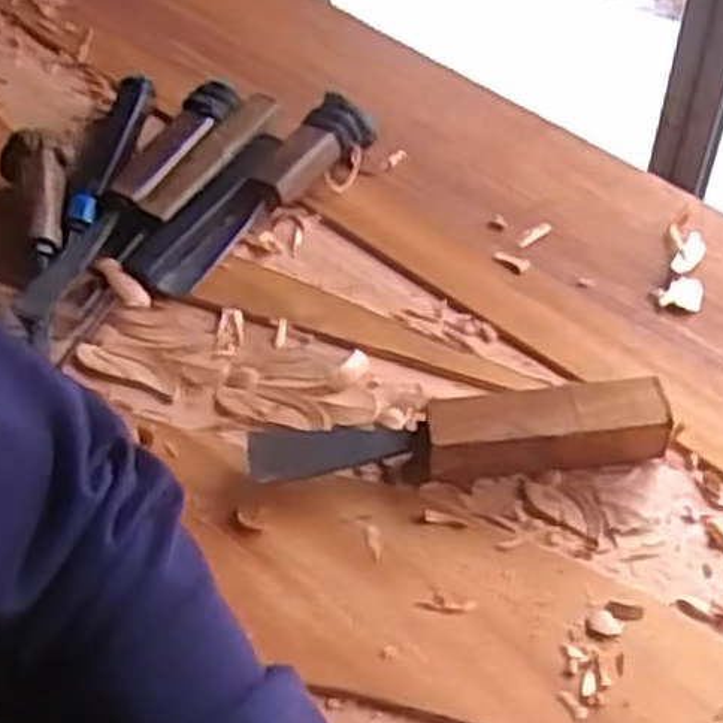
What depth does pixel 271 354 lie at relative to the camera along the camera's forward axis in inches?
23.91

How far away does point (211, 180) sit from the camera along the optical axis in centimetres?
67.6

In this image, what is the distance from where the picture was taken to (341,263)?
656 mm

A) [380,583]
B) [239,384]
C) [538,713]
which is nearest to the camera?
[538,713]

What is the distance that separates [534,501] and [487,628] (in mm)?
80

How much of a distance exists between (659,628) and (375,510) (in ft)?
0.510

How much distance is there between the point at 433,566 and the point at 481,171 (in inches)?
12.14

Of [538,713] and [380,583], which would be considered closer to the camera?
[538,713]

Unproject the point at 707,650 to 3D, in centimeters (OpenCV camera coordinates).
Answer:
(16.7, 14.0, 47.1)

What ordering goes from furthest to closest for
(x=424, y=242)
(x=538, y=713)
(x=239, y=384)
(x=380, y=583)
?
(x=424, y=242), (x=239, y=384), (x=380, y=583), (x=538, y=713)

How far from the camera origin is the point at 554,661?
0.468 m

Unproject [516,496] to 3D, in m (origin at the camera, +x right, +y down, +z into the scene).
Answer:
(0.082, 0.072, 0.534)

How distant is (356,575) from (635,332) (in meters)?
0.232

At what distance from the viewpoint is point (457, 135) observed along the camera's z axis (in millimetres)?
725

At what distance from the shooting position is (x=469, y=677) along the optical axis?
46.7 centimetres

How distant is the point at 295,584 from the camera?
502 mm

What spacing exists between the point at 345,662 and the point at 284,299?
240 millimetres

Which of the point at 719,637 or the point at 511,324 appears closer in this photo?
the point at 719,637

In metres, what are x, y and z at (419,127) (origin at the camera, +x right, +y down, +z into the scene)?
(0.042, -0.163, 0.732)

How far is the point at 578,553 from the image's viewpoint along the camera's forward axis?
20.12 inches

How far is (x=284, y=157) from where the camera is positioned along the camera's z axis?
67.5cm

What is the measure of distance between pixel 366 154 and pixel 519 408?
0.252 m

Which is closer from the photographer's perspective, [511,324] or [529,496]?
[529,496]
